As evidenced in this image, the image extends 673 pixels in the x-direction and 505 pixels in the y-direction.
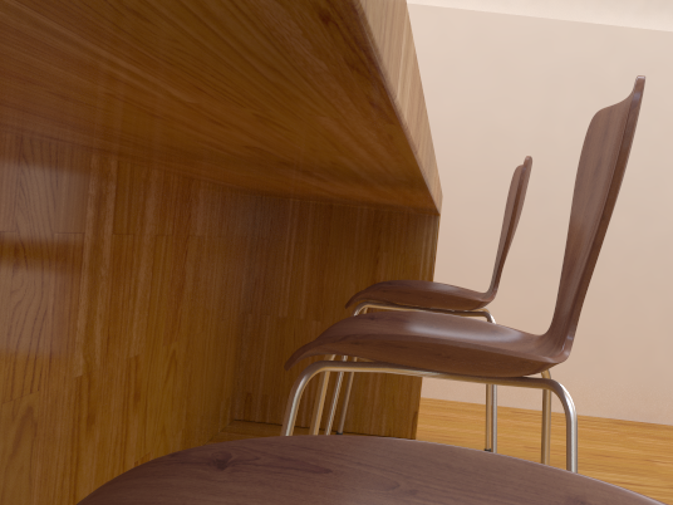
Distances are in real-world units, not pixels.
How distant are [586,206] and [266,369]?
1.52 m

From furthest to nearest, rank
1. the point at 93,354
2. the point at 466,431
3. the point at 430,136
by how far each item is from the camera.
the point at 466,431 → the point at 93,354 → the point at 430,136

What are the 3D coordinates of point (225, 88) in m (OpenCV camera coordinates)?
(-0.05, -0.08, 0.56)

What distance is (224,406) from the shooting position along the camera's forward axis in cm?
261

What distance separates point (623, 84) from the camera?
11.2ft

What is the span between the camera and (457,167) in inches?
136

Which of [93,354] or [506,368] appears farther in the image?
[93,354]

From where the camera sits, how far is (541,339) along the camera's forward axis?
4.53 feet

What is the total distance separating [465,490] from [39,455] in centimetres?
102

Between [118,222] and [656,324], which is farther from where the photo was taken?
[656,324]

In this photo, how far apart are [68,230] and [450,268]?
2134 millimetres

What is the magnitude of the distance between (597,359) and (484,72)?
0.96 m

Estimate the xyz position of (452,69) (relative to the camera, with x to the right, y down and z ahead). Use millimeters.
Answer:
(360, -563, 3459)

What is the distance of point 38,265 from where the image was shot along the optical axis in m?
1.36

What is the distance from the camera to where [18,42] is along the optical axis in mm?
483

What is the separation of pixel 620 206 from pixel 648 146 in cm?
20

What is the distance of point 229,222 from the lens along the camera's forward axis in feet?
8.05

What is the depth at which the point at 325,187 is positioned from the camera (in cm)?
176

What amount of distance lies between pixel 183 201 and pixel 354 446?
60.8 inches

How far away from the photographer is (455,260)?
3.46 meters

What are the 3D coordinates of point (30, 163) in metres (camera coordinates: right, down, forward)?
(-0.35, -0.10, 1.31)

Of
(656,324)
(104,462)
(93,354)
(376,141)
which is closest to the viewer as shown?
(376,141)
